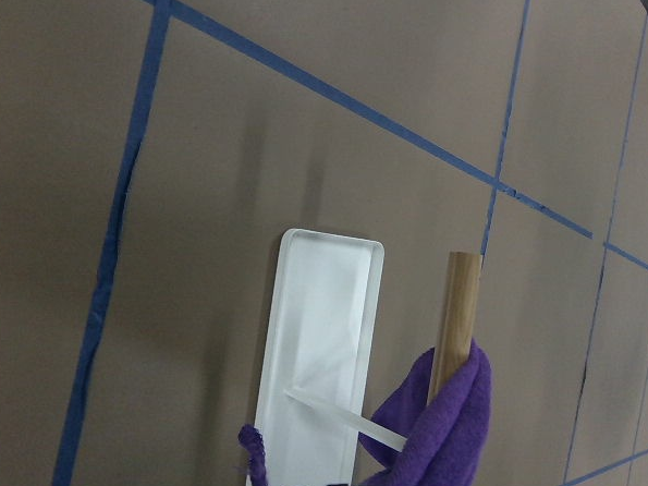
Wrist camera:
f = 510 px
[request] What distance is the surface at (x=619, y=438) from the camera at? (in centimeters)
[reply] 102.2 cm.
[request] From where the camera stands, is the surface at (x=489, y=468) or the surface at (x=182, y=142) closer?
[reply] The surface at (x=182, y=142).
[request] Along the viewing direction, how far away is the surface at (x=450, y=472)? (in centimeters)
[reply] 27.5 cm.
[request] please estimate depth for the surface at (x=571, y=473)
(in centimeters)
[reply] 84.5 cm.
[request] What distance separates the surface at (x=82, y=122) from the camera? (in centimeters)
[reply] 26.3 cm.
